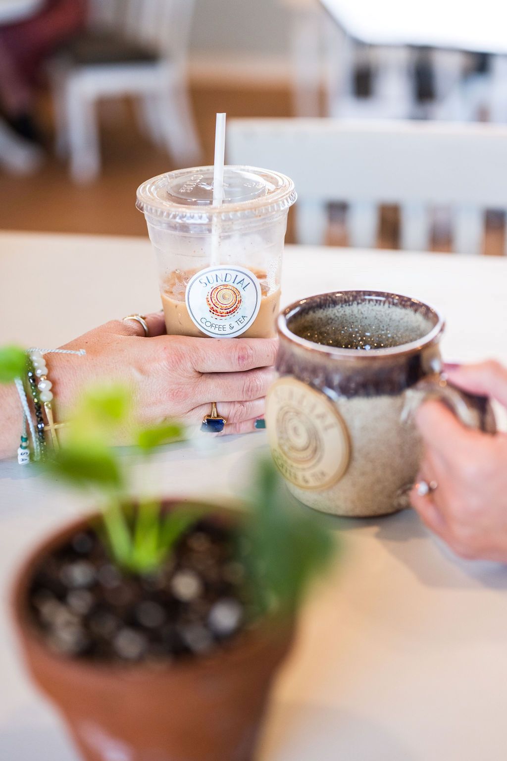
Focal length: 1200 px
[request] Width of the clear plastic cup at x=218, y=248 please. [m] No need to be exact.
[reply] 0.11
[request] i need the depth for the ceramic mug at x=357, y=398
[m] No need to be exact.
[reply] 0.62
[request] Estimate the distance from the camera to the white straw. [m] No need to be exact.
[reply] 0.74
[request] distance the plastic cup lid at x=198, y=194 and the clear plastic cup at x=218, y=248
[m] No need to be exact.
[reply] 0.04
